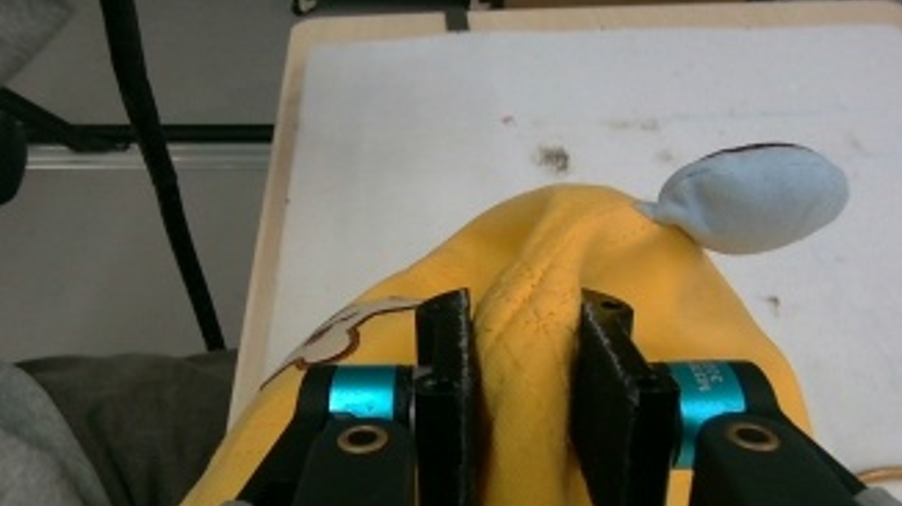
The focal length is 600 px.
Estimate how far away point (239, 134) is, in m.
1.42
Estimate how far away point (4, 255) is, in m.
1.21
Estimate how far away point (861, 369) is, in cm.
28.7
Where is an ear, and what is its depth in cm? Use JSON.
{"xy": [748, 197], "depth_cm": 8.7}
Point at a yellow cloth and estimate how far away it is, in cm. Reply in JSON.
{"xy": [535, 338], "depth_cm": 9.0}
